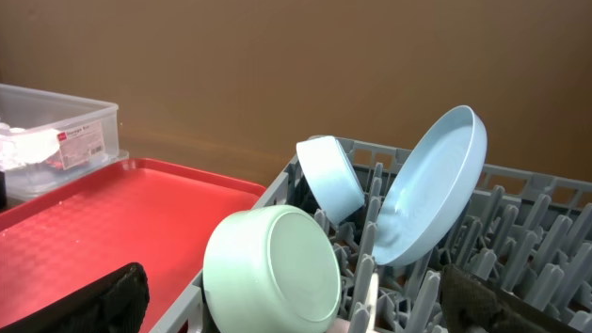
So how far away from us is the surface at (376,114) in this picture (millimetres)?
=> Looks like 583 millimetres.
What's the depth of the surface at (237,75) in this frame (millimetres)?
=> 629 millimetres from the camera.
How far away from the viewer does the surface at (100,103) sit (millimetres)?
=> 547 millimetres.
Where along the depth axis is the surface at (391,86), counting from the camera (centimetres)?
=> Roughly 55.7 centimetres.
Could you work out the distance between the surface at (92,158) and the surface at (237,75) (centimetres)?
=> Just about 30.7 centimetres.
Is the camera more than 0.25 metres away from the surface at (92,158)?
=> yes
